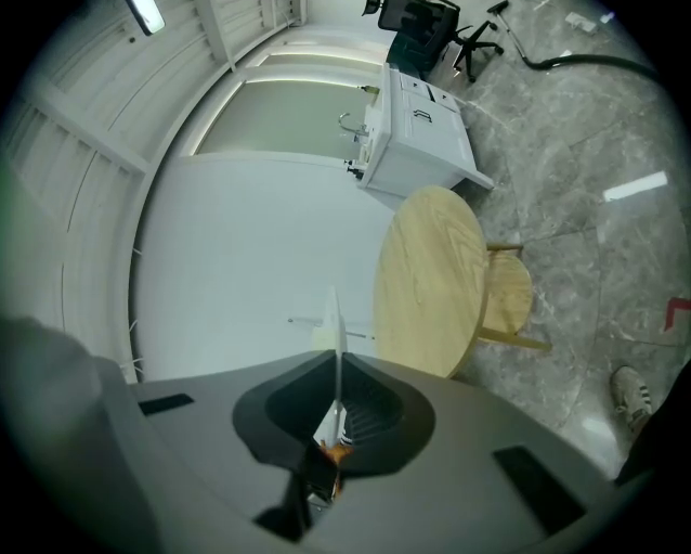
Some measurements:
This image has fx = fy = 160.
Where in the image can you see the table? -> (431,282)
Let me know the depth of the spot at (196,265). Report lengths in m. -> roughly 0.949 m
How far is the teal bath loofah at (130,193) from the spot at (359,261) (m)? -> no teal bath loofah visible
Estimate how far the spot at (375,121) lies from the spot at (369,205) in the physical scene. Report lengths in m. -> roughly 0.692 m
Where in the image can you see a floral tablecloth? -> not in frame
